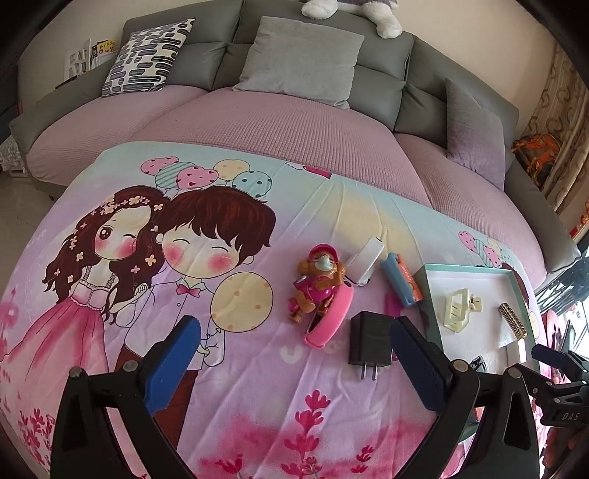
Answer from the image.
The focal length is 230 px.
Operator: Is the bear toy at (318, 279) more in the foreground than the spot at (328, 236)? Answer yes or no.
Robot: yes
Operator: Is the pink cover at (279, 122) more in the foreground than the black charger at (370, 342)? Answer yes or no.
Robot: no
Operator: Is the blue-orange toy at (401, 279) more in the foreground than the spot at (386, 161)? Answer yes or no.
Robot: yes
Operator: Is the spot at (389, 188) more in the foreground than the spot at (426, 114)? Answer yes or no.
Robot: yes
